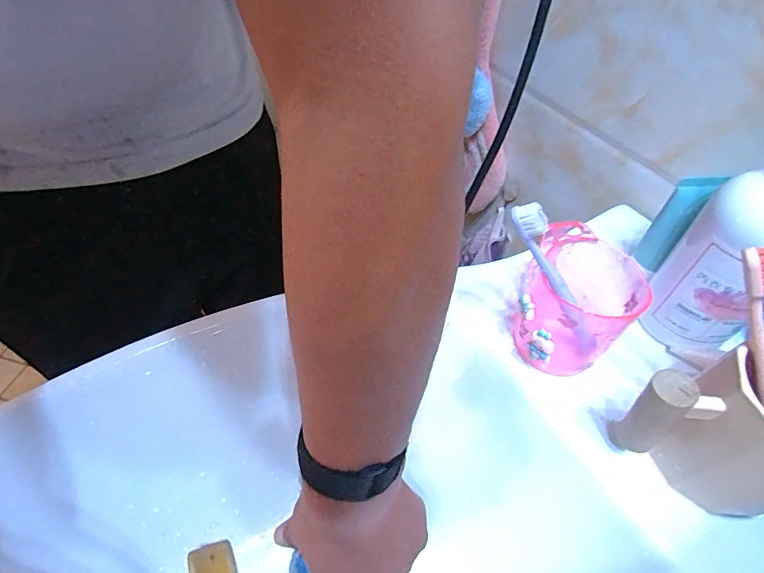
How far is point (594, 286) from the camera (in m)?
0.27
